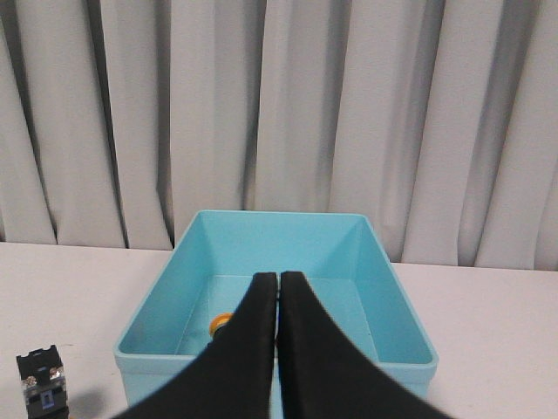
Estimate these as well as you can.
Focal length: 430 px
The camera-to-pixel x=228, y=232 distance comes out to 23.6 in.
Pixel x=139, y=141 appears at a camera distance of 24.5 in.
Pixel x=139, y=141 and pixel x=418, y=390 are 19.1 in apart.
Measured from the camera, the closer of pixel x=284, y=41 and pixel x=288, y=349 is pixel x=288, y=349.
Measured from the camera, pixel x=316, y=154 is 24.9 in away.
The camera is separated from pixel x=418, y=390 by 12.4 in.
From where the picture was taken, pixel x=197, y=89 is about 23.0 in away.
